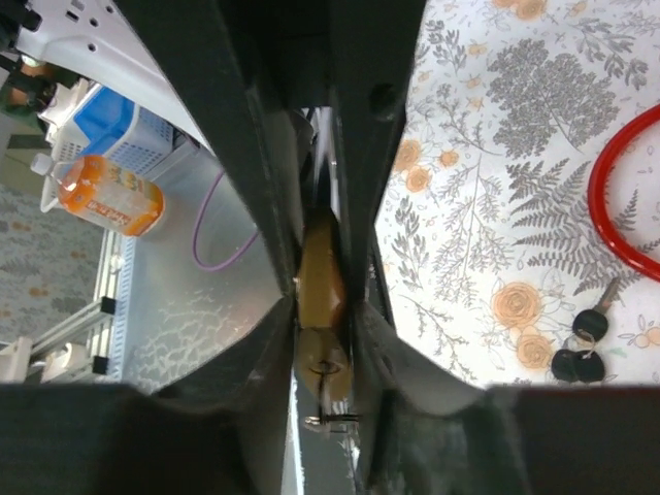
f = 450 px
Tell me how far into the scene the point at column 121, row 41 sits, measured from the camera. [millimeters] Roughly 346 millimeters.
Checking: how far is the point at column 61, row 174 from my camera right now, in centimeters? Roughly 71.1 centimeters.
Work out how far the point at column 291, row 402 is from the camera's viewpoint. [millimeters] Roughly 475 millimeters.
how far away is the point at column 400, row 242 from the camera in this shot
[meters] Roughly 0.472 meters.
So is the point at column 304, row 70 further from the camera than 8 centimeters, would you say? Yes.
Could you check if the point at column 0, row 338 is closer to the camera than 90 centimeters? No.
